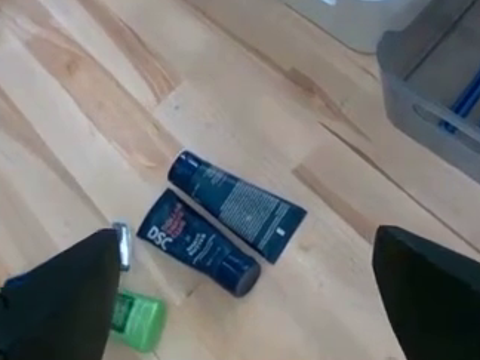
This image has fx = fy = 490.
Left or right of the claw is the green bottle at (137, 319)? Left.
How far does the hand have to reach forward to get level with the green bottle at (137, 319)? About 18.3 centimeters.
